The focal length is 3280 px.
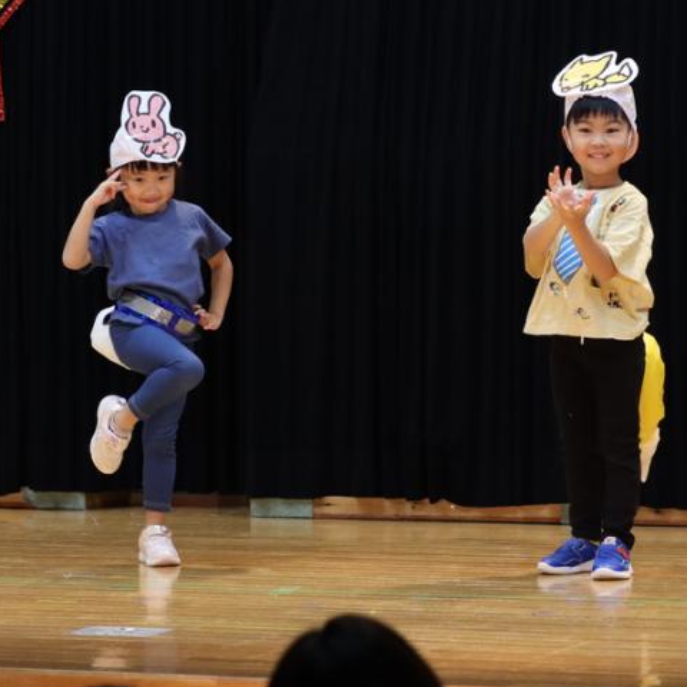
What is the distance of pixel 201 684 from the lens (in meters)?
4.96

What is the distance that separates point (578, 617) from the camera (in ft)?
21.1

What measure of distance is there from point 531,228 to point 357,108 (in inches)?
117

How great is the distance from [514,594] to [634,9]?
3.34 m

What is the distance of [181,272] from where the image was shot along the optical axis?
8.38m

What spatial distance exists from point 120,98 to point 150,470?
298 cm

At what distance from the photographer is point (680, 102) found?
994cm

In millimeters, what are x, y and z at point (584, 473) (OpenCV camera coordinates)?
(572, 307, 7771)

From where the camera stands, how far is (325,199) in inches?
413

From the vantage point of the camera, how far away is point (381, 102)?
34.3 ft

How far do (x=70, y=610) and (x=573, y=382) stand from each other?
1.63m

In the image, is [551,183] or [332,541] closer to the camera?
[551,183]

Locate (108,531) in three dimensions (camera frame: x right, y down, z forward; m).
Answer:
(-0.70, 0.56, 9.80)

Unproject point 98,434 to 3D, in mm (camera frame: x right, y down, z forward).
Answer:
(-625, 231, 8348)

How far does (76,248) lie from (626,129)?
59.5 inches

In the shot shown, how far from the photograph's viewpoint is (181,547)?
355 inches

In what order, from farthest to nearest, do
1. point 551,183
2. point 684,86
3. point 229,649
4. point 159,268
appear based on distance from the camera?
point 684,86 → point 159,268 → point 551,183 → point 229,649

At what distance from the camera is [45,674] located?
504 cm

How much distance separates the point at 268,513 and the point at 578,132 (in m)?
3.30

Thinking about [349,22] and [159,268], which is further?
[349,22]

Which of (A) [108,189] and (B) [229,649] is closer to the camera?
(B) [229,649]

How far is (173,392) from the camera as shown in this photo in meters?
8.13

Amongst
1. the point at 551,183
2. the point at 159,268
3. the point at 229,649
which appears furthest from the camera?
the point at 159,268
